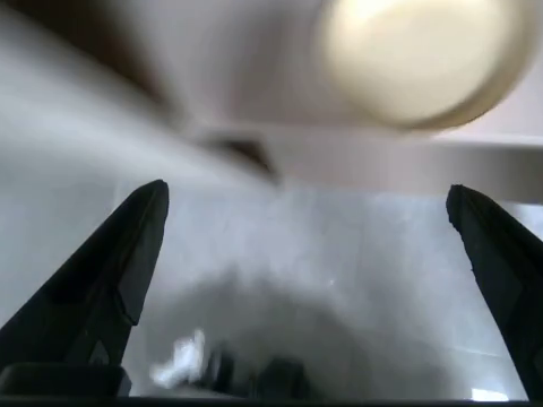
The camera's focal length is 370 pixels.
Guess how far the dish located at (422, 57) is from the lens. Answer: Depth: 27.0 cm.
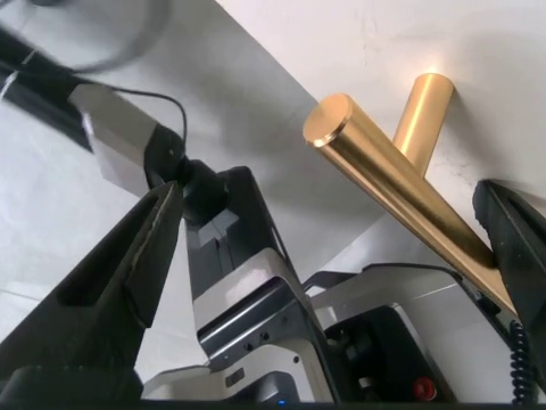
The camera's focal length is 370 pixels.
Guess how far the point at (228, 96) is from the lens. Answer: Depth: 68.0 cm.
